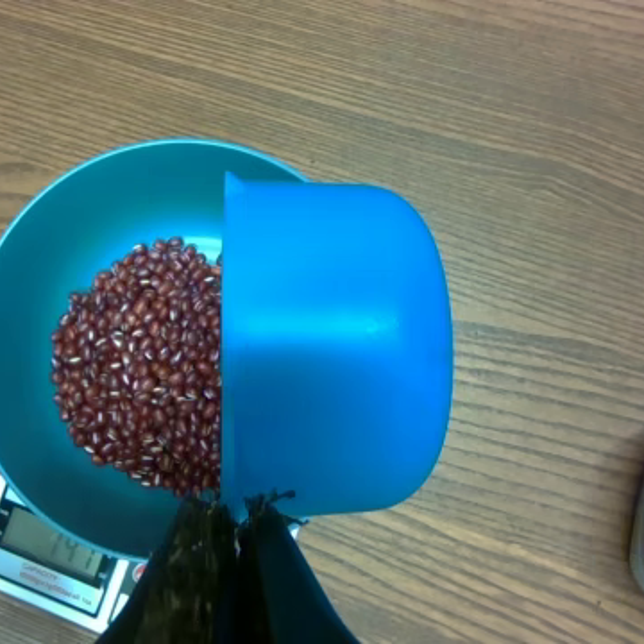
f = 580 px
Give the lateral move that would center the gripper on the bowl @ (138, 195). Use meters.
0.050 m left
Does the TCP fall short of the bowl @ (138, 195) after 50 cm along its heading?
No
